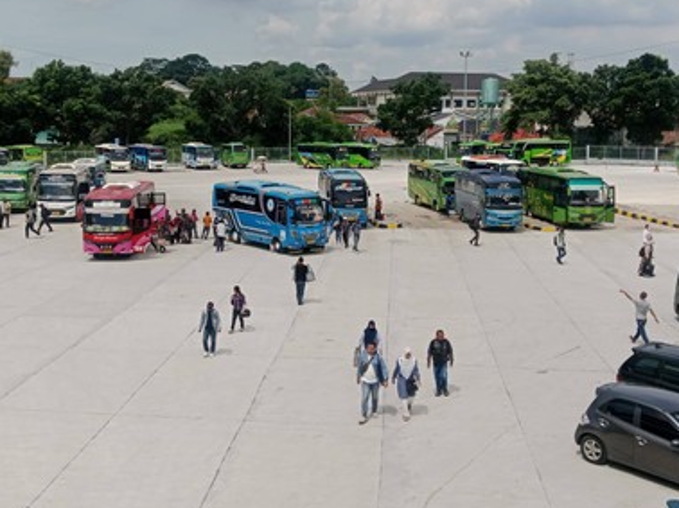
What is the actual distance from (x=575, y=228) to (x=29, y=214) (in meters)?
24.5

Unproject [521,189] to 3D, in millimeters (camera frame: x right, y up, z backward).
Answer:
(8351, 2986, -41480)

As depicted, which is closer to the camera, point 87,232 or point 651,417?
point 651,417

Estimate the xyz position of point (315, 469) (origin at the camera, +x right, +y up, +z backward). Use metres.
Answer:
(-0.37, -3.24, -13.80)

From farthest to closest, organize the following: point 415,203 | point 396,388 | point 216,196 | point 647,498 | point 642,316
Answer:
point 415,203 → point 216,196 → point 642,316 → point 396,388 → point 647,498

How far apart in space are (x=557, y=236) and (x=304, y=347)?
15769mm

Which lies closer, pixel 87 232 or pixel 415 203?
pixel 87 232

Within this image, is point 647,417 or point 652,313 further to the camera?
point 652,313

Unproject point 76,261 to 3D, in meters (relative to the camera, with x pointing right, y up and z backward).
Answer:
(-9.47, -0.25, -32.20)

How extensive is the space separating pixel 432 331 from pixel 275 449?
8691 mm

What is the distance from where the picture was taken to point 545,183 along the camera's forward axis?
44.2m

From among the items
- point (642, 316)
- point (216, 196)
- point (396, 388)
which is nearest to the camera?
point (396, 388)

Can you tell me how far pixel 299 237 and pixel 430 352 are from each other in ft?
55.0

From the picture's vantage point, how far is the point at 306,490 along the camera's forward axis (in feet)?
42.6

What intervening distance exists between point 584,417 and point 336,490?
4.28m

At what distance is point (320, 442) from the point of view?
15.0 metres

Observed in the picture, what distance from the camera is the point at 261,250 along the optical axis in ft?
116

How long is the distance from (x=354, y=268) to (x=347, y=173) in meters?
11.5

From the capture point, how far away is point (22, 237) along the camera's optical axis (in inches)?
1491

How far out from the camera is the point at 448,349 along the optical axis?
17.5 m

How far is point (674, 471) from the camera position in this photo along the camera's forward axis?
13368mm

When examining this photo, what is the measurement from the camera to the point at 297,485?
43.3 ft

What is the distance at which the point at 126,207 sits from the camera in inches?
1279
